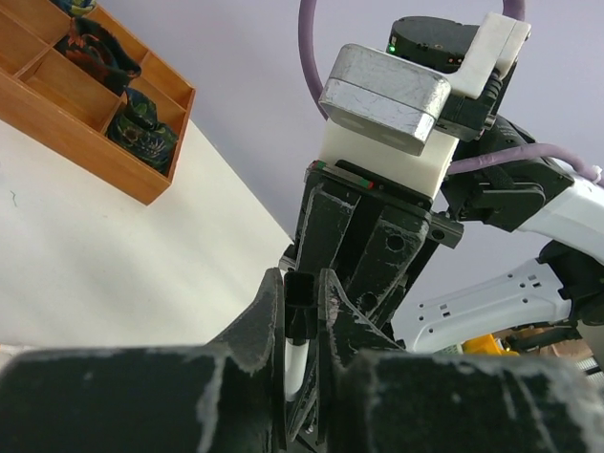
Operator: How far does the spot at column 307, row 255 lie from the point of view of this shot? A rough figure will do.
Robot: 7 in
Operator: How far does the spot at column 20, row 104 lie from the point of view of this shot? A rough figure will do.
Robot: 14 in
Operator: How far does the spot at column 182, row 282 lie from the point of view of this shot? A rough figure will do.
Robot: 17 in
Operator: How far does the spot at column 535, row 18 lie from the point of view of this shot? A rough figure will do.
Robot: 22 in
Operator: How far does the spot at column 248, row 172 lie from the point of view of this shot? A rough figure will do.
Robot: 30 in
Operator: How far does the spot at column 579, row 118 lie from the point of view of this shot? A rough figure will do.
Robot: 24 in
